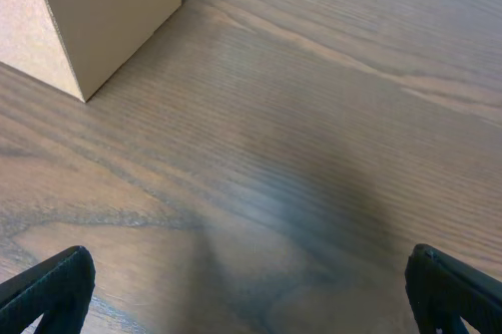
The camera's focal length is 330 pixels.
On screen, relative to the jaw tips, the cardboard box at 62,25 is higher.
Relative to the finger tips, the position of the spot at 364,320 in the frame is lower.
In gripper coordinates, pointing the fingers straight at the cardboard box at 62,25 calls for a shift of 10.1 cm left and 6.2 cm up.
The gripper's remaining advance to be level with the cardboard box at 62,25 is 11.5 cm.
